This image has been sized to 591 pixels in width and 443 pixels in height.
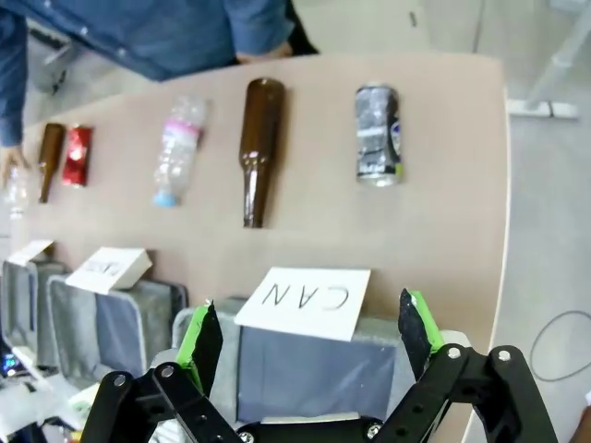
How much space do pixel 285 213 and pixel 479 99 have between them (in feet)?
0.861

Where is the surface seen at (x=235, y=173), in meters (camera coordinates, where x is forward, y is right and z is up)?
(0.450, -0.074, 0.080)

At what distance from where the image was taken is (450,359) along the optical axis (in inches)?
3.64

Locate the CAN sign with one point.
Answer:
[303, 299]

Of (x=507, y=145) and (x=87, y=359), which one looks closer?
(x=507, y=145)

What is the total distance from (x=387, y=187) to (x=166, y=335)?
1.103 feet

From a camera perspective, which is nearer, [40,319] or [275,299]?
[275,299]

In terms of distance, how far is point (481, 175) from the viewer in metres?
0.297

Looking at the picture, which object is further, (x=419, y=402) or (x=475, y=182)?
(x=475, y=182)

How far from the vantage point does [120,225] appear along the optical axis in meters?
0.540

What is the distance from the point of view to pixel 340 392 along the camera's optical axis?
1.170 feet

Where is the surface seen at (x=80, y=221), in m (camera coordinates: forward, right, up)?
(0.590, -0.422, 0.020)

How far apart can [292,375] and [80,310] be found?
1.253 ft

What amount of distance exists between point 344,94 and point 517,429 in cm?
38.3

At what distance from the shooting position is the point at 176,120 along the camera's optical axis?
46.1 cm

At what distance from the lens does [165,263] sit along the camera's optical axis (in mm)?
491

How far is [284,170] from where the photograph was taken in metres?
0.414

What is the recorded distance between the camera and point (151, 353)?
390 mm
